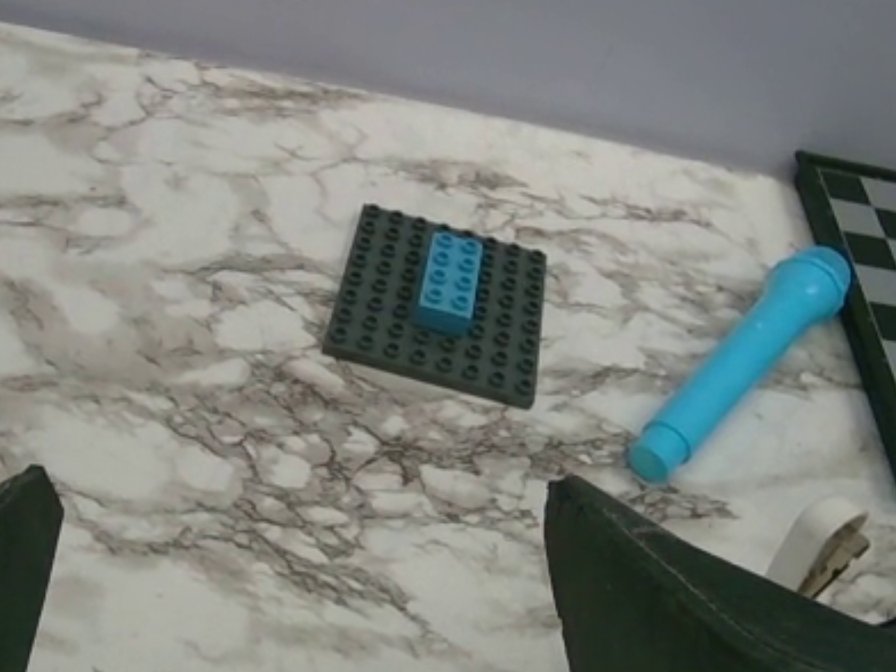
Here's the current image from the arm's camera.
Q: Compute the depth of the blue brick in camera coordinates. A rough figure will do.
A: 547 mm
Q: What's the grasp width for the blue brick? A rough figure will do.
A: 33 mm
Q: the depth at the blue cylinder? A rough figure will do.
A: 577 mm
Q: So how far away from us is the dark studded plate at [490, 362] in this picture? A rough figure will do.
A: 534 mm
